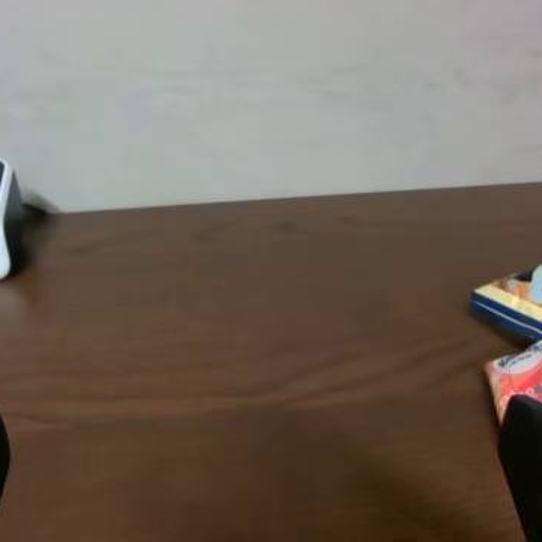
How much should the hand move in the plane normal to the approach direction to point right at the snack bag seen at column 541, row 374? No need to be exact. Right 18 cm / down 11 cm.
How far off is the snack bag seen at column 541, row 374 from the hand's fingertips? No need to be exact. 28 cm.
